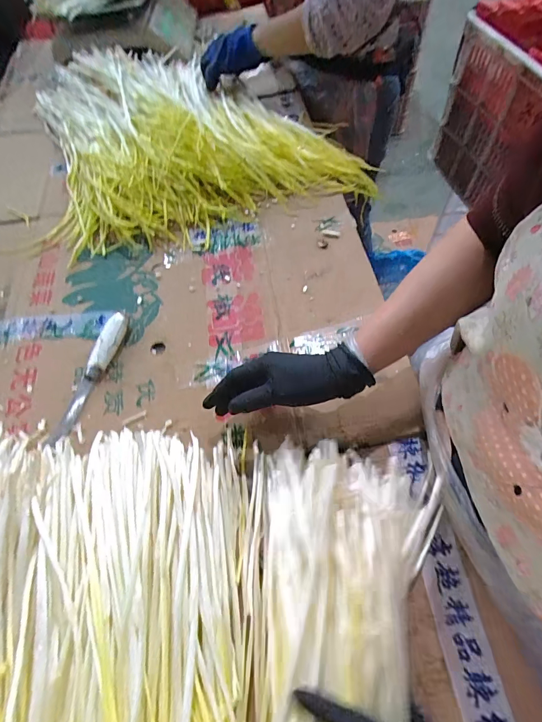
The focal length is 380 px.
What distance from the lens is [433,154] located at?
3.621 feet

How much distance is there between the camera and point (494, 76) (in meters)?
0.794

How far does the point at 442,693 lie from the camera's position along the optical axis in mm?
320

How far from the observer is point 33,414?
46.9 cm

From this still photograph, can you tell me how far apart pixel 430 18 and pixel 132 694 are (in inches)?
100.01

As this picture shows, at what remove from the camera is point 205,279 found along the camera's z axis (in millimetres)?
565

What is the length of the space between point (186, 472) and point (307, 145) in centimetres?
61.5

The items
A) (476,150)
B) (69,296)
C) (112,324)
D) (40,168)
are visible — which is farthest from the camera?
(476,150)

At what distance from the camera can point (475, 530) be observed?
12.82 inches

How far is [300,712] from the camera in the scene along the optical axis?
269 millimetres

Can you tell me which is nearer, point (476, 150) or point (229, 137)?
point (229, 137)

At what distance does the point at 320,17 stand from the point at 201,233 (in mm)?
411

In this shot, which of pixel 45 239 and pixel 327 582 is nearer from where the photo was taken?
pixel 327 582

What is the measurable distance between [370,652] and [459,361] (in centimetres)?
25.3

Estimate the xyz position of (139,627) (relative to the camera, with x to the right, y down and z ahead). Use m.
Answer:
(-0.102, 0.208, 0.298)

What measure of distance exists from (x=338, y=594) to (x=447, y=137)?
1111mm

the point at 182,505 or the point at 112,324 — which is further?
the point at 112,324

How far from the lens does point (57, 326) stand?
1.759 feet

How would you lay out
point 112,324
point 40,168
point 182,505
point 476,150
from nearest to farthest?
point 182,505 < point 112,324 < point 40,168 < point 476,150

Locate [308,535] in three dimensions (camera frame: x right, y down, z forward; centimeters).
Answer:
(3.3, 15.7, 34.4)

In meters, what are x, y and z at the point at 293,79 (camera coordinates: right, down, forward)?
(0.049, -0.610, 0.830)

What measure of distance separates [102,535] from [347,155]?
0.701 metres

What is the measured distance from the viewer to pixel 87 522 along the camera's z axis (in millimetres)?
353
